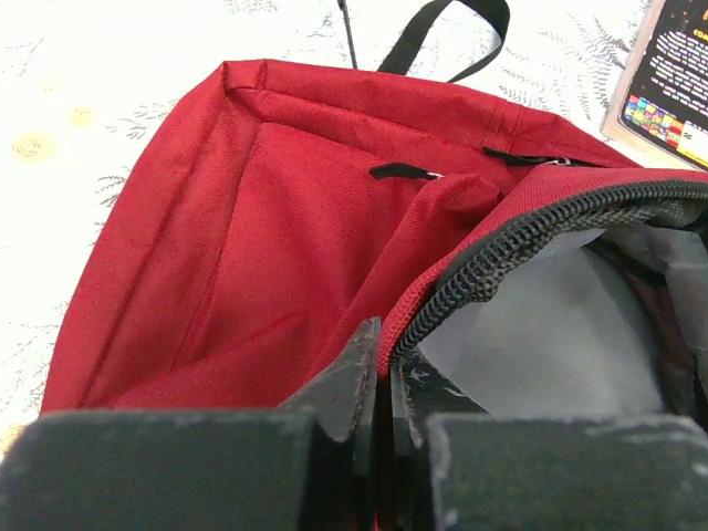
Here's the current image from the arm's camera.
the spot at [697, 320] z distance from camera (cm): 27.6
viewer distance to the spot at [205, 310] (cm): 31.9
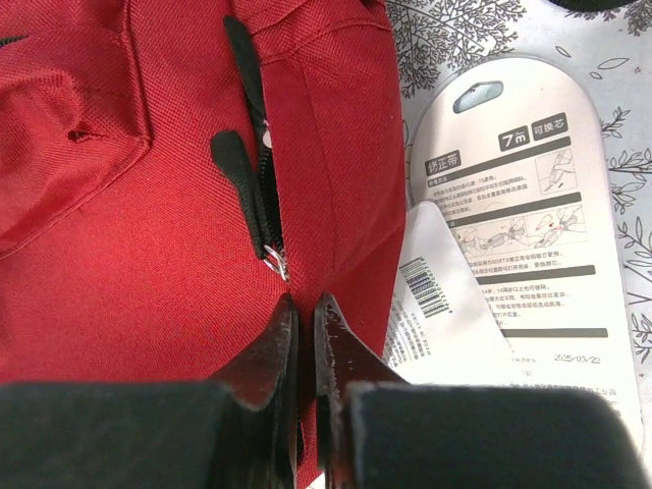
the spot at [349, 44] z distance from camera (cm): 14.8
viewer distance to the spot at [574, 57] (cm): 17.3
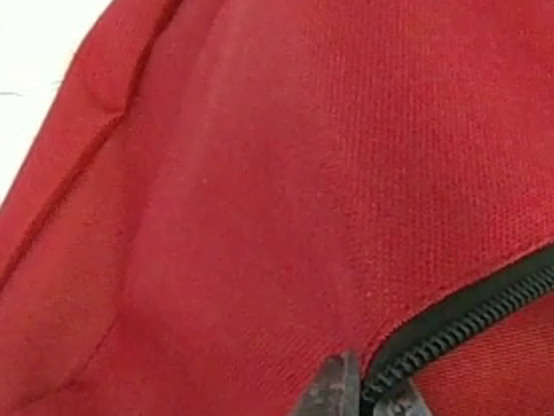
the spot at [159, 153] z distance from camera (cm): 30.0
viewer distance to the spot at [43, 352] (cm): 29.5
